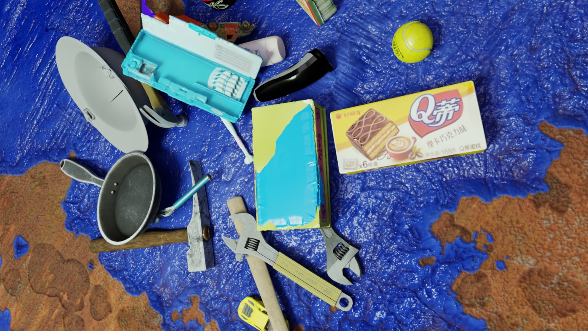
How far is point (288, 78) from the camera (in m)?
0.749
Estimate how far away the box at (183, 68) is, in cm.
74.6
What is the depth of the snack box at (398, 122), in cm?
69.4
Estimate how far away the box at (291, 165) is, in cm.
74.1
